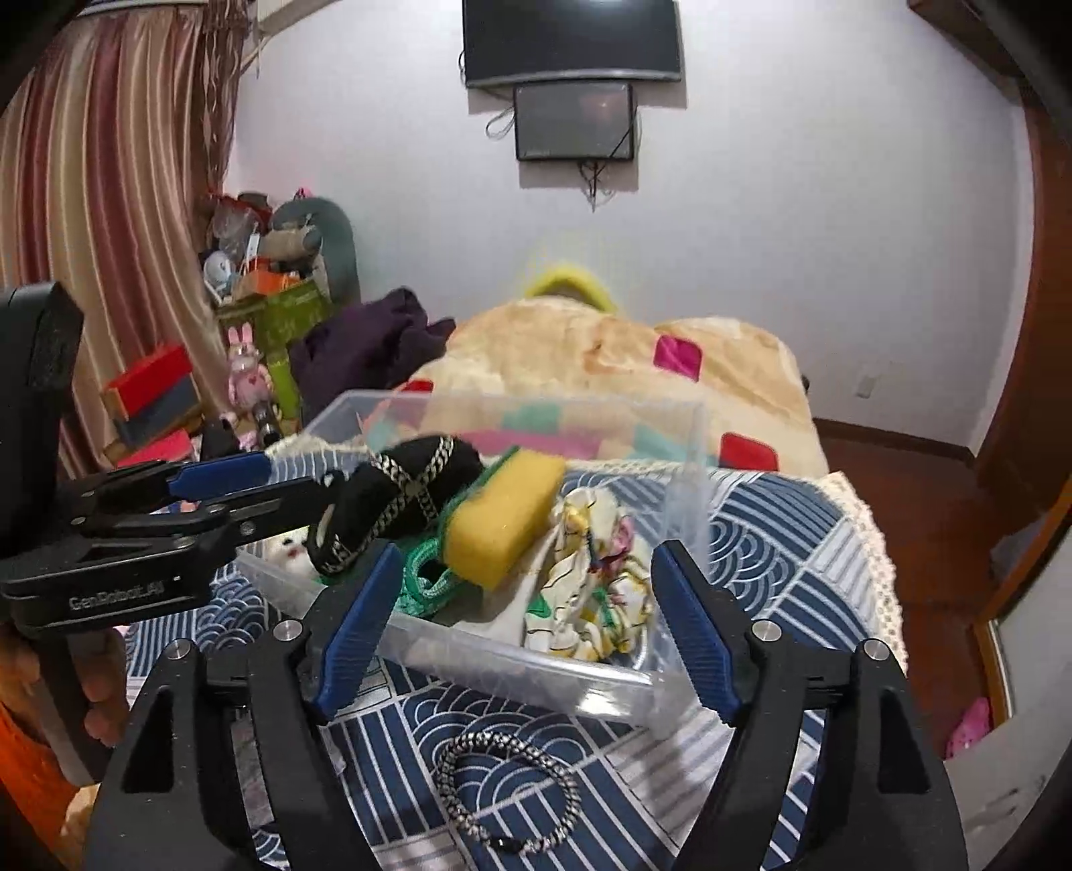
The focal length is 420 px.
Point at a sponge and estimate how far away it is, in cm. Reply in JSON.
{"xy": [504, 512], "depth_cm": 16.5}
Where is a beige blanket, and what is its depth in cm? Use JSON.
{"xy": [553, 346], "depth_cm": 71.3}
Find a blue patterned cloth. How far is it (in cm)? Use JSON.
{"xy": [787, 551], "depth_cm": 19.7}
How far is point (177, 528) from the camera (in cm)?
9.6
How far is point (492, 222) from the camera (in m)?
1.377
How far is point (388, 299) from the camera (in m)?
0.807
